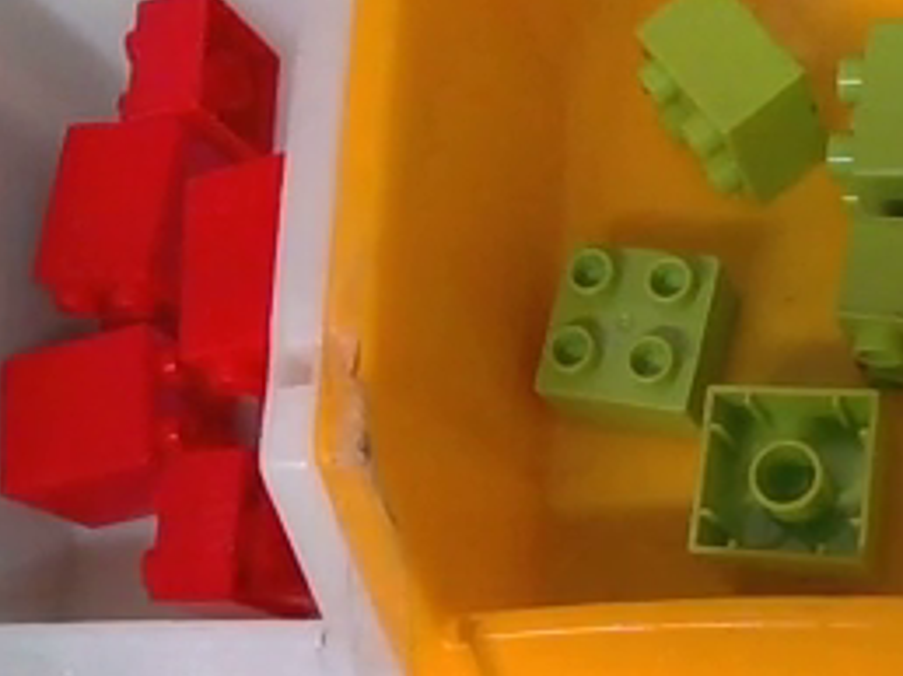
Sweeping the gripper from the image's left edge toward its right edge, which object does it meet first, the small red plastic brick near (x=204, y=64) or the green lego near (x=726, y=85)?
the small red plastic brick
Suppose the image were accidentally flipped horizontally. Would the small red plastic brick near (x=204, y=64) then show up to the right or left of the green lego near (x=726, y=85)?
right
